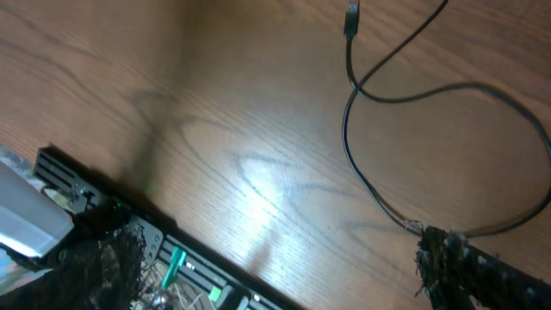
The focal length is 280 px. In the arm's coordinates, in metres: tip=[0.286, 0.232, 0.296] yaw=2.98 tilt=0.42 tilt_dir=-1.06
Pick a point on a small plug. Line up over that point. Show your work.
Small plug: pixel (355, 14)
Spot straight below the gripper: (333, 157)
Gap right in the picture ≈ 0.024 m
Gap up in the picture ≈ 0.183 m
Picture right, in the arm's axes = (cos(yaw), sin(yaw)) = (cos(2.98), sin(2.98)) = (-0.987, 0.161)
Picture up, in the arm's axes = (-sin(yaw), cos(yaw)) = (-0.161, -0.987)
Move = gap right * picture right + gap up * picture up = 0.024 * (-0.987, 0.161) + 0.183 * (-0.161, -0.987) = (-0.053, -0.177) m
Target = tip + move = (0.286, 0.232) + (-0.053, -0.177) = (0.233, 0.055) m
Length of the move = sqrt((-0.053)^2 + (-0.177)^2) = 0.185 m
Lined up already (within 0.02 m)? 0.185 >= 0.02, so no
